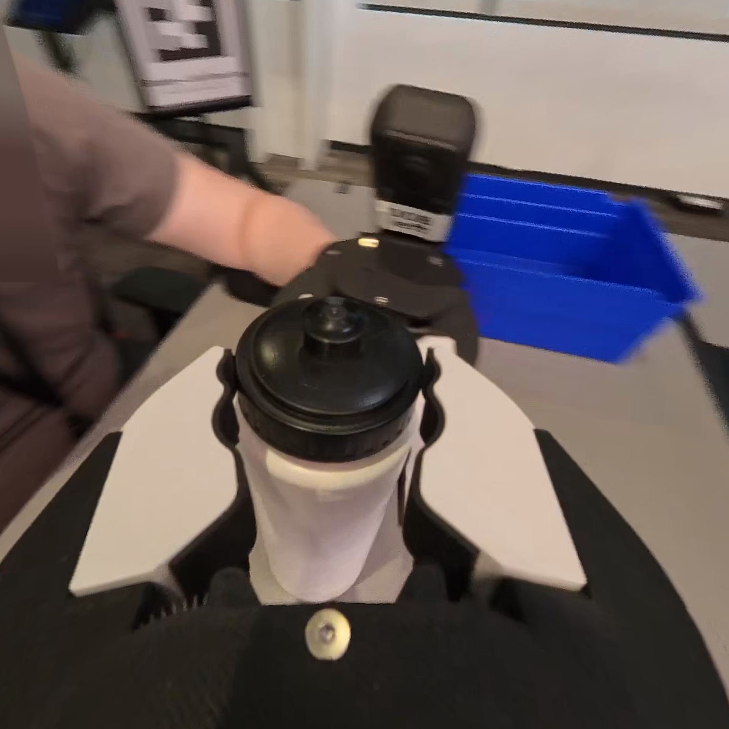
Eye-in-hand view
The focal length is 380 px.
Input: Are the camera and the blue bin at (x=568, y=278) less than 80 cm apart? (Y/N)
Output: Y
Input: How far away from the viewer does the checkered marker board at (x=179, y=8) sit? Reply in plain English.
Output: Seen from the camera, the checkered marker board at (x=179, y=8) lies at a depth of 66.4 cm.
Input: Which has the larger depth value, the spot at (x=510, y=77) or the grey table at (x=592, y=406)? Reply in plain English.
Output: Depth comparison of the spot at (x=510, y=77) and the grey table at (x=592, y=406): the farther is the spot at (x=510, y=77).
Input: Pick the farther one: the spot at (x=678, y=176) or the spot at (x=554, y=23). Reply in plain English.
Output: Of the spot at (x=678, y=176) and the spot at (x=554, y=23), the one farther from the camera is the spot at (x=678, y=176).
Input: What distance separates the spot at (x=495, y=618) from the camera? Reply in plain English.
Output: The distance from the camera to the spot at (x=495, y=618) comes out to 5.3 cm.
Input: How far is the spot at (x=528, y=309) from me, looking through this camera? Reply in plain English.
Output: The estimated depth of the spot at (x=528, y=309) from the camera is 41.1 cm.
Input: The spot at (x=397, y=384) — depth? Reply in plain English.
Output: Relative to the camera, the spot at (x=397, y=384) sits at a depth of 12.1 cm.
